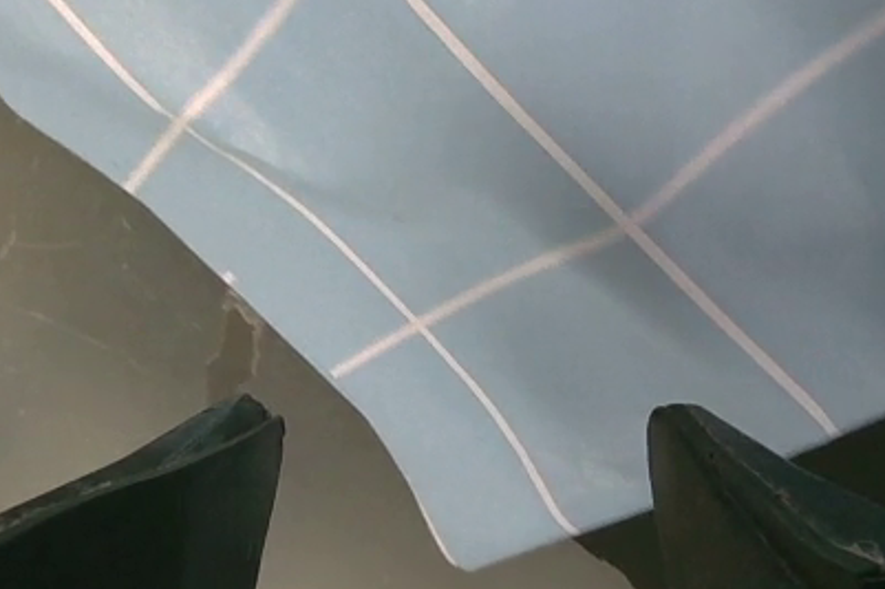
1. What distance is the cloth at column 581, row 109 from the robot's fingertips (centimetres)? Round it. Leave out the unit.
8
